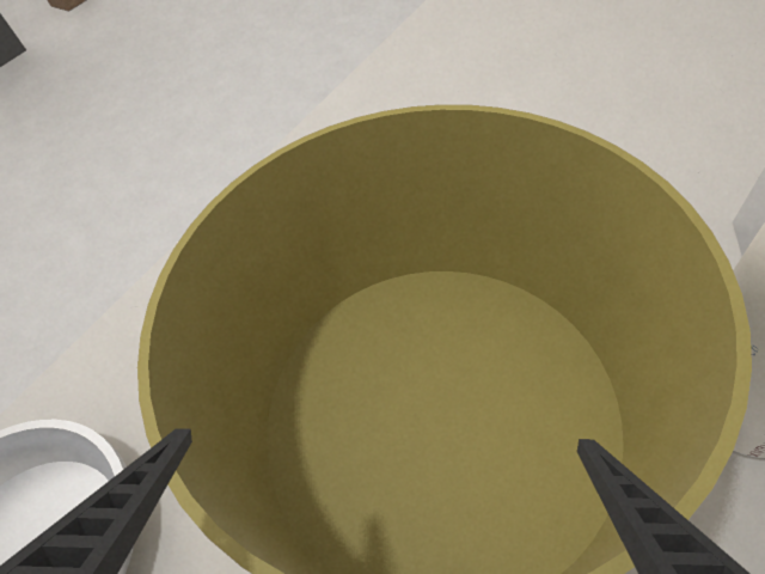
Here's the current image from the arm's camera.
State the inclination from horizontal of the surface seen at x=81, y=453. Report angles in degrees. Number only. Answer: 49
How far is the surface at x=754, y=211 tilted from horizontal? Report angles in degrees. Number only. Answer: 90
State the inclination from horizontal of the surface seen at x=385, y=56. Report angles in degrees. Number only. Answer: 0
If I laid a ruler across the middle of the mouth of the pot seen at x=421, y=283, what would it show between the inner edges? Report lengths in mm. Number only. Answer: 196
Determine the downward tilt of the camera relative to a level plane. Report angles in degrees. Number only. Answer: 53
